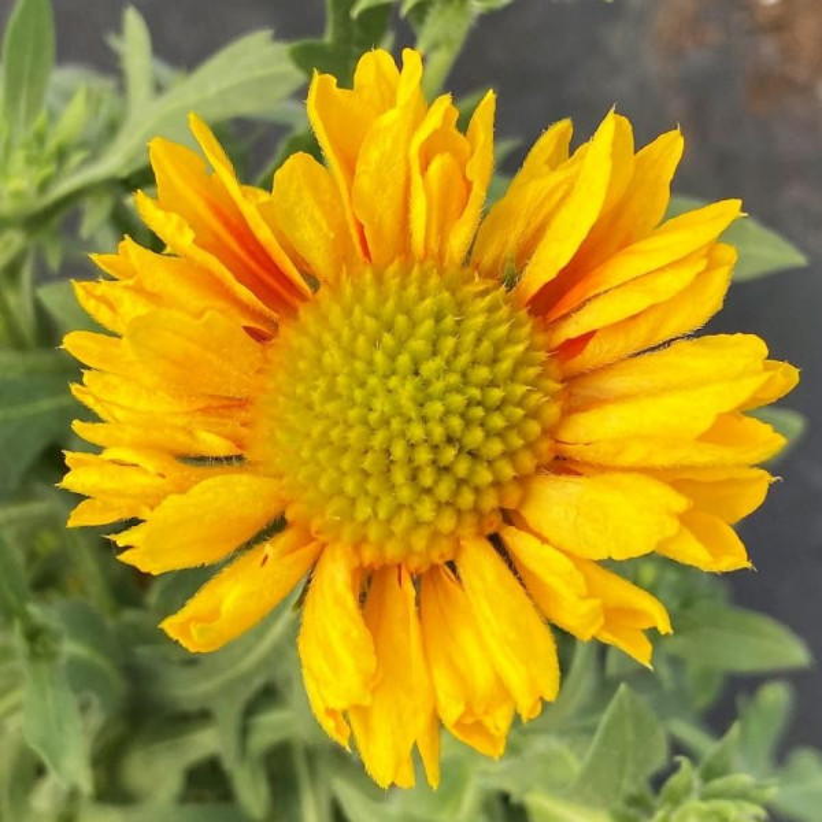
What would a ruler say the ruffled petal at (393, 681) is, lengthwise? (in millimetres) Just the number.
19
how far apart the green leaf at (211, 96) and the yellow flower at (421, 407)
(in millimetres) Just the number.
57
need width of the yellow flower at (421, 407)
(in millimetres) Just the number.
64
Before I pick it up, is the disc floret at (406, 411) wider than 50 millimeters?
no
